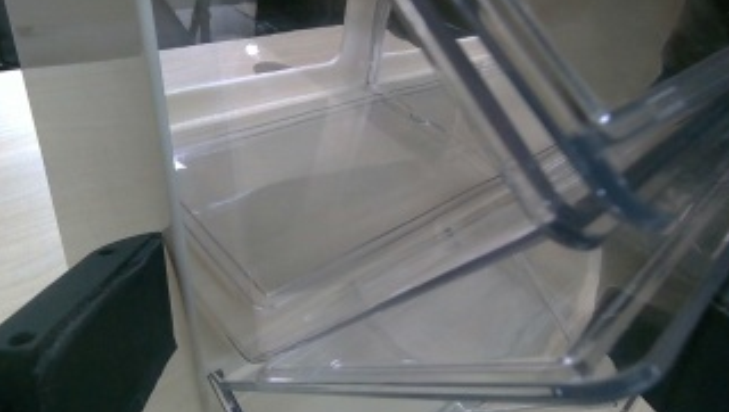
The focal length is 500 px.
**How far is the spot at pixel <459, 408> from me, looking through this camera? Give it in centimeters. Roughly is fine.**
The range from the camera to the spot at pixel <459, 408> is 25cm.

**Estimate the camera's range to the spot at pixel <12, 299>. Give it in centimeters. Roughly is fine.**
Along the camera's viewing axis, the spot at pixel <12, 299> is 24cm out.

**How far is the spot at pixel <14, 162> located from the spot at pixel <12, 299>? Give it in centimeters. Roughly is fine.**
Taking depth into account, the spot at pixel <14, 162> and the spot at pixel <12, 299> are 12cm apart.

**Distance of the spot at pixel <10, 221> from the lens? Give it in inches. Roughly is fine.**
Relative to the camera, the spot at pixel <10, 221> sits at a depth of 11in.

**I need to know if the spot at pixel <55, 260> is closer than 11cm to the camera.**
No

